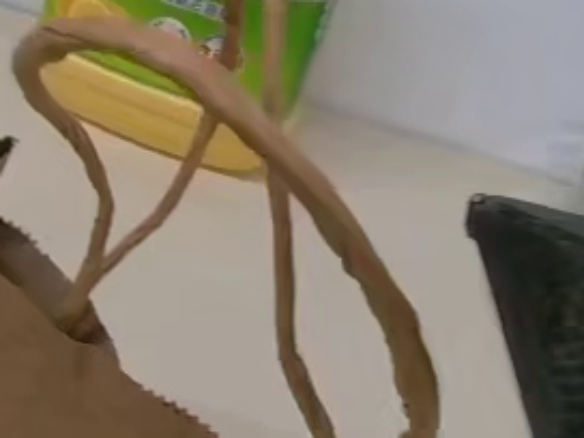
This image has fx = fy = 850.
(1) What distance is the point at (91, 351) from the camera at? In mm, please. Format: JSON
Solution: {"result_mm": 149}
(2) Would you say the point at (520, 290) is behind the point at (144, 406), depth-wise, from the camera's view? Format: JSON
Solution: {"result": false}
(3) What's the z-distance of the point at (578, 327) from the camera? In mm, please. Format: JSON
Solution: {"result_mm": 87}
